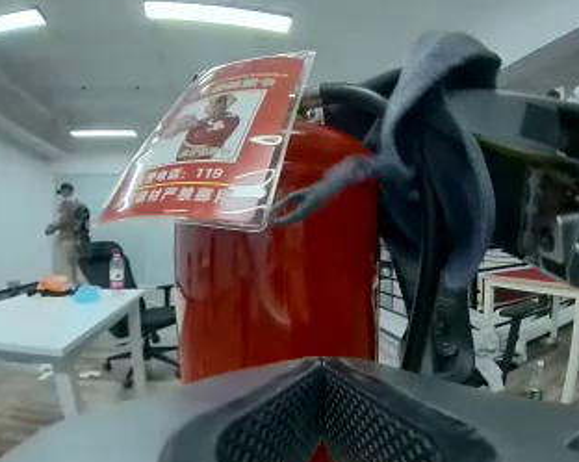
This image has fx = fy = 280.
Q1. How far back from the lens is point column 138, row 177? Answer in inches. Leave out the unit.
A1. 5

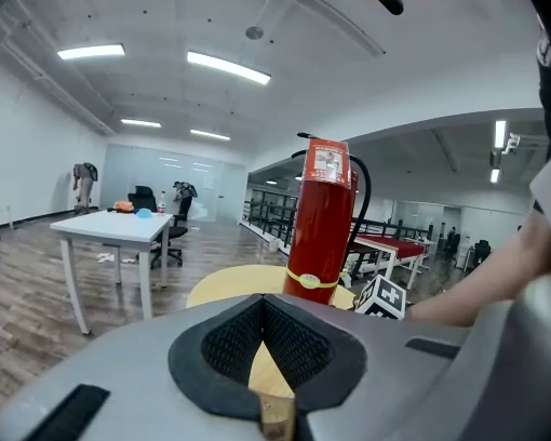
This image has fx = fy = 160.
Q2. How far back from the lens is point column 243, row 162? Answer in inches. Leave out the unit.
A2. 235

